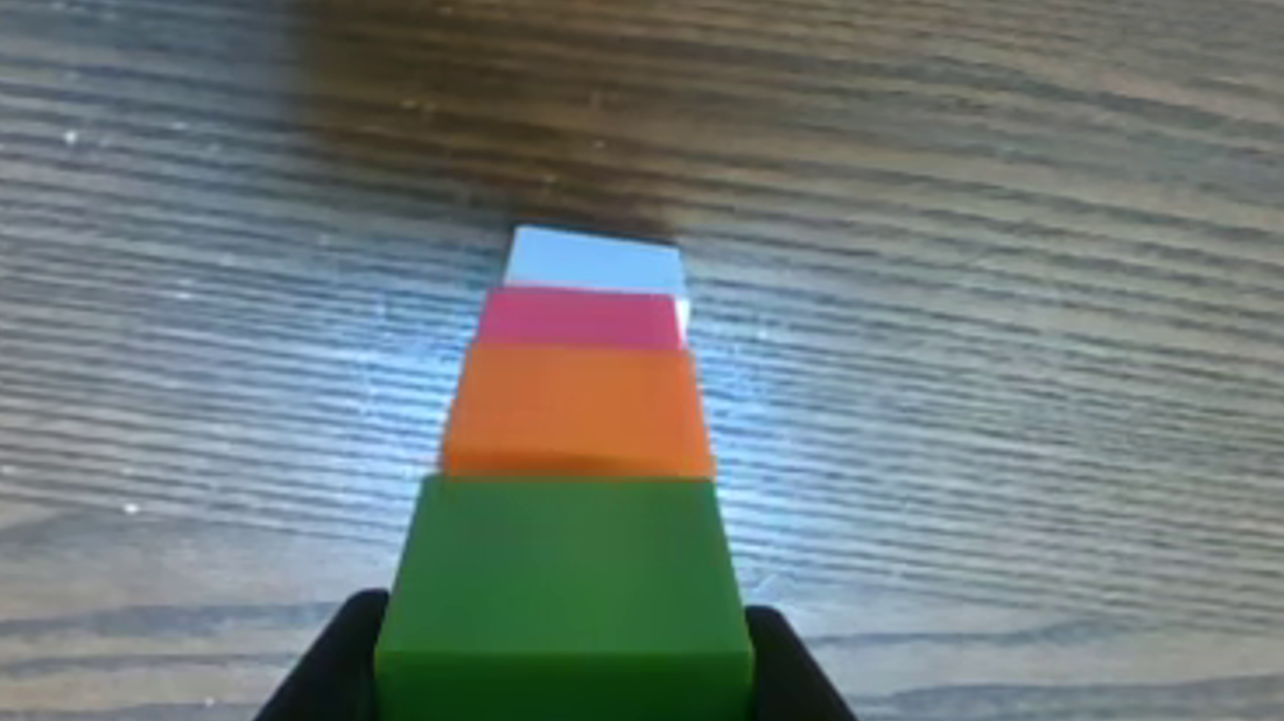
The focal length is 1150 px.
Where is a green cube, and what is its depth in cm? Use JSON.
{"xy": [565, 663], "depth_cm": 7.8}
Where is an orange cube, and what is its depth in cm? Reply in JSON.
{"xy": [565, 411], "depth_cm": 11.3}
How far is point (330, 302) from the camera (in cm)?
18.5
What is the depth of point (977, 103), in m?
0.173
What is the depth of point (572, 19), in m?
0.170
